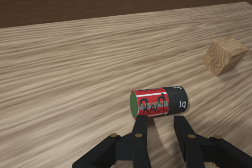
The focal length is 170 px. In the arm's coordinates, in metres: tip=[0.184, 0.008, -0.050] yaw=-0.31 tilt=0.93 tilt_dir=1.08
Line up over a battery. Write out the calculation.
Battery: at (158, 101)
Where the gripper would land if lowered vertically: (154, 131)
Gap right in the image: about -0.003 m
Gap up in the image: about 0.016 m
Image right, in the arm's axes = (cos(yaw), sin(yaw)) = (cos(-0.31), sin(-0.31)) = (0.952, -0.305)
Image up, in the arm's axes = (-sin(yaw), cos(yaw)) = (0.305, 0.952)
Move = gap right * image right + gap up * image up = -0.003 * (0.952, -0.305) + 0.016 * (0.305, 0.952) = (0.002, 0.016) m
Target = tip + move = (0.184, 0.008) + (0.002, 0.016) = (0.186, 0.024) m
Length of the move = sqrt(0.002^2 + 0.016^2) = 0.016 m
Lined up already (within 0.02 m)? 0.016 < 0.02, so yes
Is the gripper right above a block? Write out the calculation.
Block: at (223, 55)
Where the gripper would land if lowered vertically: (154, 131)
Gap right in the image: about 0.084 m
Gap up in the image: about 0.095 m
Image right, in the arm's axes = (cos(yaw), sin(yaw)) = (cos(-0.31), sin(-0.31)) = (0.952, -0.305)
Image up, in the arm's axes = (-sin(yaw), cos(yaw)) = (0.305, 0.952)
Move = gap right * image right + gap up * image up = 0.084 * (0.952, -0.305) + 0.095 * (0.305, 0.952) = (0.109, 0.065) m
Target = tip + move = (0.184, 0.008) + (0.109, 0.065) = (0.293, 0.073) m
Length of the move = sqrt(0.109^2 + 0.065^2) = 0.127 m
Lined up (within 0.02 m)? 0.127 >= 0.02, so no
